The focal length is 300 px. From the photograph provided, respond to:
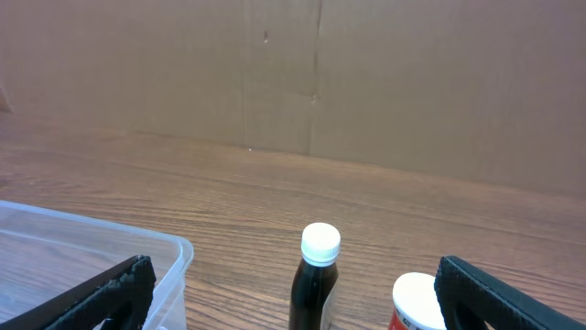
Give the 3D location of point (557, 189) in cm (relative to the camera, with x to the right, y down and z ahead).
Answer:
(50.8, 4.9, 56.0)

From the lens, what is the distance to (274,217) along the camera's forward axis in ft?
1.442

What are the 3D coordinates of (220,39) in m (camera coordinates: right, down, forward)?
(-0.140, -0.247, 0.592)

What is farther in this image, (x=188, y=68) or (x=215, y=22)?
(x=188, y=68)

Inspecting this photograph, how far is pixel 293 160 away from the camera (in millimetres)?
622

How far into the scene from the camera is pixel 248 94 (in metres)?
0.626

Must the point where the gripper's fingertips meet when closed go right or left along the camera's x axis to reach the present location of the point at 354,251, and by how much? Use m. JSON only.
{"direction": "right", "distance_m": 0.083}

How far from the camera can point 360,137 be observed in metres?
0.609

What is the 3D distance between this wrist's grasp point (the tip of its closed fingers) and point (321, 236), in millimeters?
85

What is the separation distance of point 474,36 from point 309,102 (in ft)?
0.997

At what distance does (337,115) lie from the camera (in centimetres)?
60.1

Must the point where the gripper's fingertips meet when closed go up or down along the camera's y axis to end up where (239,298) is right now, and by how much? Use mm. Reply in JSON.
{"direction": "down", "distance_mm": 105}

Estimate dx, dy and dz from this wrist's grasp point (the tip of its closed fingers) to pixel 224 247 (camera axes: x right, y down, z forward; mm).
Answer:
(-83, 71, 282)

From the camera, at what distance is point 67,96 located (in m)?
0.736

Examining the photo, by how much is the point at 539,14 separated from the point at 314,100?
0.384 meters

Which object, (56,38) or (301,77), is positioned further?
(56,38)

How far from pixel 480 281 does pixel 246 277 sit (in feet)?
0.971

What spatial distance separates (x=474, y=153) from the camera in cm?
56.9

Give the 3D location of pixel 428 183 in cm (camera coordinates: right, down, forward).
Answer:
(26.5, 3.8, 56.5)

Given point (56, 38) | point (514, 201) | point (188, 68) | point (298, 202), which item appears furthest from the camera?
point (56, 38)

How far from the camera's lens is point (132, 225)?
40.6 centimetres

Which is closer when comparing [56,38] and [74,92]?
[56,38]

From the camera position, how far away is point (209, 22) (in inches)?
22.90

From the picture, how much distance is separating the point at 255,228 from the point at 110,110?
0.546 metres

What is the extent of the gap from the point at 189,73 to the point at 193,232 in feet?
1.251

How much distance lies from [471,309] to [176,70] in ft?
2.225

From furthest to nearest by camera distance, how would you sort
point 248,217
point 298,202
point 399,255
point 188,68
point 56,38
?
point 56,38
point 188,68
point 298,202
point 248,217
point 399,255
